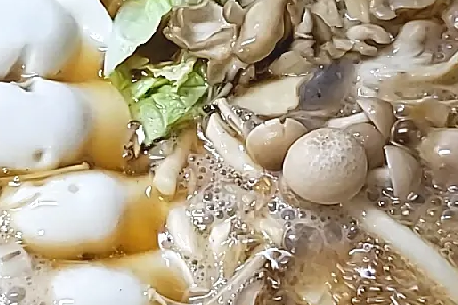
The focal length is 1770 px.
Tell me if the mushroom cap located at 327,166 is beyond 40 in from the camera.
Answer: No
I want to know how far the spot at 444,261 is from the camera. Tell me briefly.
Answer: I'd estimate 19.0 in.
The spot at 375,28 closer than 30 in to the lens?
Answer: Yes
